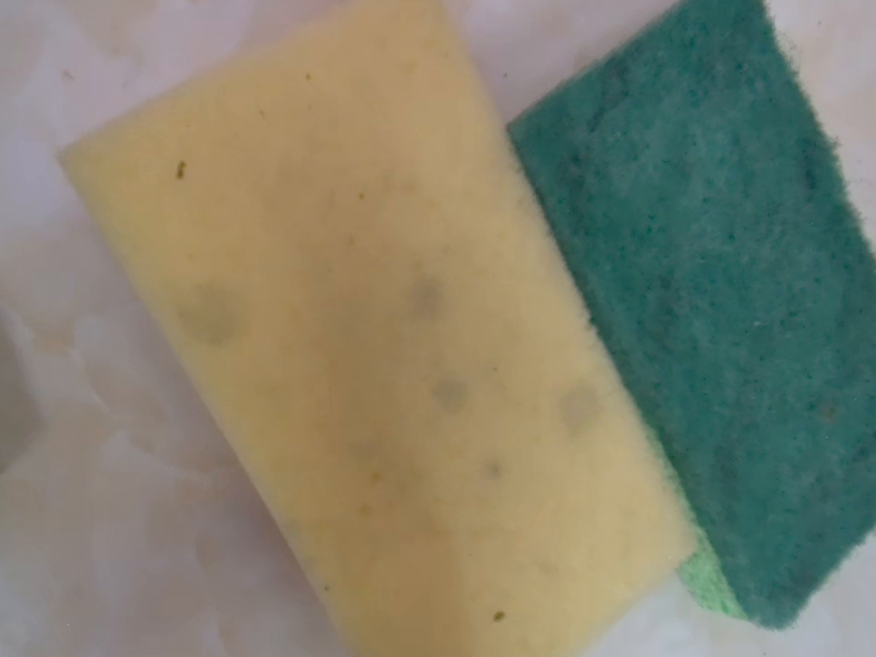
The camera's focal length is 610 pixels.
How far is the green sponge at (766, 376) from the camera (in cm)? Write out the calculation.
Actual span ~ 11.3 cm
Edge pixels: (613, 52), (849, 552)
Span in the image = sqrt((849 - 613)**2 + (552 - 52)**2) = 553 px
Distance = focal length * actual span / span in the image = 610 * 11.3 / 553 = 12.5 cm
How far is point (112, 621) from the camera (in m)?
0.111
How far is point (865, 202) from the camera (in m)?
0.162
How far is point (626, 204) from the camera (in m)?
0.116
